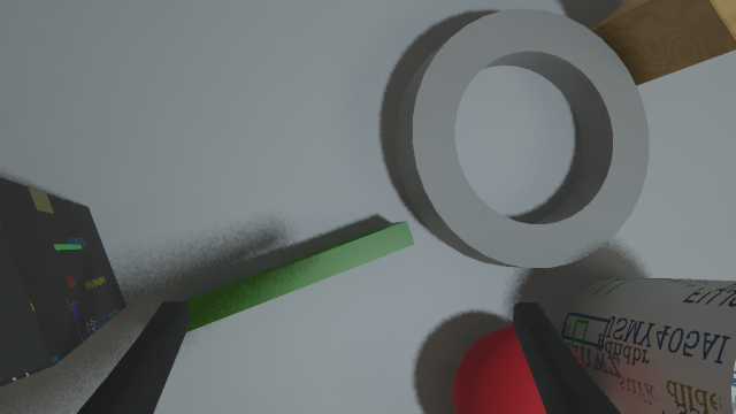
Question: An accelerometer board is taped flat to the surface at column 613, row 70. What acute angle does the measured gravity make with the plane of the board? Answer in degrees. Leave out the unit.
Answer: 90

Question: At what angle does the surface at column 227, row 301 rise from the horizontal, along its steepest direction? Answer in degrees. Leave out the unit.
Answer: 0

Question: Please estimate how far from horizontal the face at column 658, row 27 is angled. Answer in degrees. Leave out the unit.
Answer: 90

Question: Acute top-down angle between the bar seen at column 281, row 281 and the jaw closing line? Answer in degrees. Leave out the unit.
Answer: 20

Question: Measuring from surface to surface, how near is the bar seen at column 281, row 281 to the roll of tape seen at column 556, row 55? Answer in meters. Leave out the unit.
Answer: 0.012

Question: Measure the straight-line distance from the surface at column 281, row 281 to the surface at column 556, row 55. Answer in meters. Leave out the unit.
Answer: 0.155

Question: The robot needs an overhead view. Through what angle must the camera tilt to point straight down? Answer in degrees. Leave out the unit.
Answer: 15

